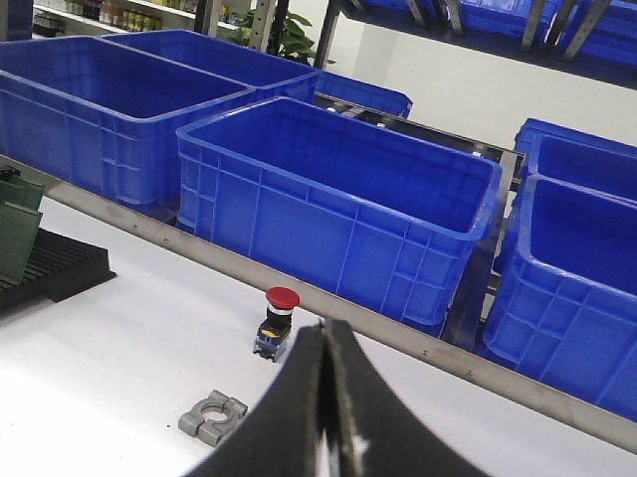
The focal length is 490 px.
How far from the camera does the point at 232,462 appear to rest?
0.211 ft

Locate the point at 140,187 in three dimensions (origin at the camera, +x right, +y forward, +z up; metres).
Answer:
(-0.262, 0.739, 0.060)

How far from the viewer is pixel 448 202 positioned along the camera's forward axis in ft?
2.82

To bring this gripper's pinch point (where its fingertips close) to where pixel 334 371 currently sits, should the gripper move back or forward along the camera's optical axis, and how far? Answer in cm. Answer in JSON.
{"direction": "back", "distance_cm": 2.7}

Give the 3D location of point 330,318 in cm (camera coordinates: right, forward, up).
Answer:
(2.1, 66.6, -12.4)

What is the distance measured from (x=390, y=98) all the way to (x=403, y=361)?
1782mm

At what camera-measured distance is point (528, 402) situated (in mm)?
594

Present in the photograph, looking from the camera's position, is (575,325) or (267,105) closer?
(575,325)

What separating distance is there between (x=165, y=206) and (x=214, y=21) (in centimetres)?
113.3

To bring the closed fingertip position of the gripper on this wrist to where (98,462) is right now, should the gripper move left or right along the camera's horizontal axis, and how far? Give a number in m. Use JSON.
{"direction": "left", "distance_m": 0.174}

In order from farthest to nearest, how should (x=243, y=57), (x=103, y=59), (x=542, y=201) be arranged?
(x=243, y=57), (x=103, y=59), (x=542, y=201)

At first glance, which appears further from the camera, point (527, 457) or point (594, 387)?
point (594, 387)

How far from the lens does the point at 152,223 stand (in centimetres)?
74.1

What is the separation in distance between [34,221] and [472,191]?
0.65m

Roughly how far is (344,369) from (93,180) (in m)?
0.77

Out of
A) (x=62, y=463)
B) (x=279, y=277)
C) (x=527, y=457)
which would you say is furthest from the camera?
(x=279, y=277)

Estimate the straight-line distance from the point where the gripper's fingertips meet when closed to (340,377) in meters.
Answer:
0.03

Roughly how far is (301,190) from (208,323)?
19.9 centimetres

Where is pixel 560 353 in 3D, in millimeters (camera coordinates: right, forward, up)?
(282, 569, -145)

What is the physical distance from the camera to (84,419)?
42.2 centimetres

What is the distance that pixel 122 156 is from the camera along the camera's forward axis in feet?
2.37

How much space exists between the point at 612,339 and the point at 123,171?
2.206 feet

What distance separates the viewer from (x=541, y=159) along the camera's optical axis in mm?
1062

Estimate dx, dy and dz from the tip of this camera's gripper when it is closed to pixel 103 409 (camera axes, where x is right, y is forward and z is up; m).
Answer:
(-0.191, 0.320, -0.130)

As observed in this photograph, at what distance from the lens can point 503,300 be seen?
23.27 inches

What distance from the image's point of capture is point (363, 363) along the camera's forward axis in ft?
0.30
